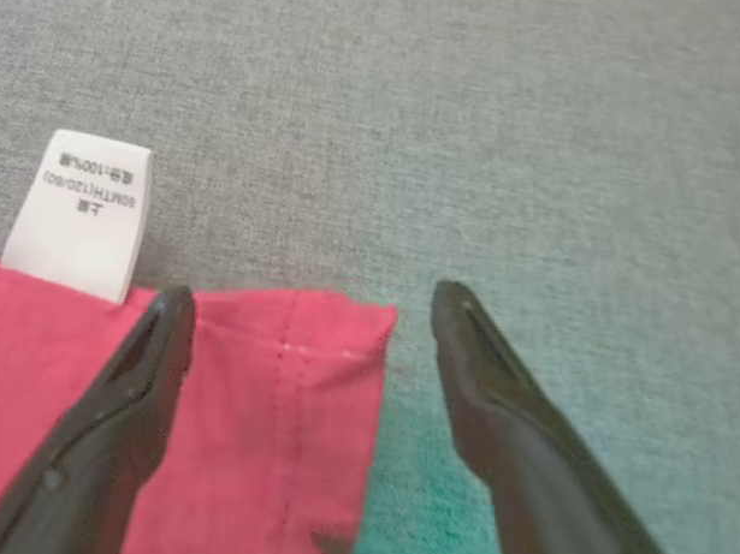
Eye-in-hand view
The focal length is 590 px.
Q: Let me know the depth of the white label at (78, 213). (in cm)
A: 12.3
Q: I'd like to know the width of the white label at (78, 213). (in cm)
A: 2.6
